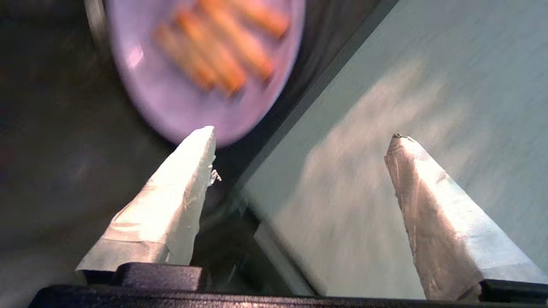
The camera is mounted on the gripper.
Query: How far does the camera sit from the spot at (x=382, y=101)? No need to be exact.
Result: 23 cm
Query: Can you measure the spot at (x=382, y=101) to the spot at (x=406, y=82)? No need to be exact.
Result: 2 cm
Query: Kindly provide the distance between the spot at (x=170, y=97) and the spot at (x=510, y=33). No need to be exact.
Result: 27 cm
